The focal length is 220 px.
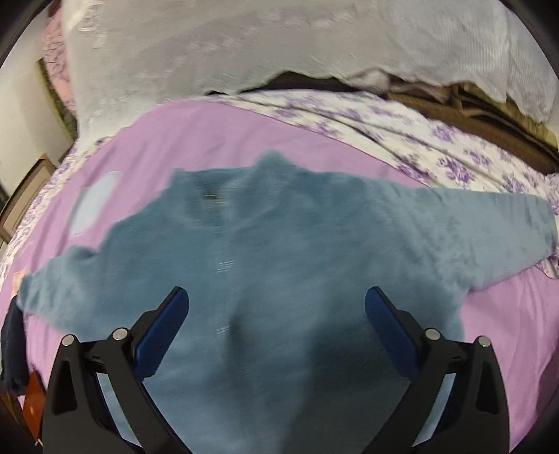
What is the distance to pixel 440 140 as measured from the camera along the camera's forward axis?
252 mm

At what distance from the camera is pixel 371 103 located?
369mm

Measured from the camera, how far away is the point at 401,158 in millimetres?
255

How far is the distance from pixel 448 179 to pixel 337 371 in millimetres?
279

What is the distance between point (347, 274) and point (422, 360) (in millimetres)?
107

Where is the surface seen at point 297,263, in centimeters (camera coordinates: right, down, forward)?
(1.6, 2.7, 16.6)

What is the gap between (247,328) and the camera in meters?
0.140

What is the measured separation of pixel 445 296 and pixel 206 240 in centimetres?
21.7

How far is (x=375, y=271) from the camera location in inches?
6.24

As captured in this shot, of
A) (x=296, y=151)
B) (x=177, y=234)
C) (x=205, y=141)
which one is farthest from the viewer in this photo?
(x=205, y=141)

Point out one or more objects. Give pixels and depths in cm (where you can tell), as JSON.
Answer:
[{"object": "dark navy garment", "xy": [12, 349]}, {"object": "fuzzy blue-grey jacket", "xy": [279, 251], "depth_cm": 17.4}, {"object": "brown wallet", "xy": [33, 401]}, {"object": "white lace cover", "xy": [244, 45]}, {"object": "pink bedspread", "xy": [196, 139], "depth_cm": 34.8}]

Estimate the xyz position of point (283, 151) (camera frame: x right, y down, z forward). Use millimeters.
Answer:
(10, -115, 299)

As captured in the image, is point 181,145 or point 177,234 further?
point 181,145

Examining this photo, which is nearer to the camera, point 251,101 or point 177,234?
point 177,234

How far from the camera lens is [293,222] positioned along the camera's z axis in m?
0.202

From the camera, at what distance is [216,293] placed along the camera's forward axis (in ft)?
0.510

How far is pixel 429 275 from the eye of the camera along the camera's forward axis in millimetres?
145

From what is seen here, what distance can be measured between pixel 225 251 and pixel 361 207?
138 mm
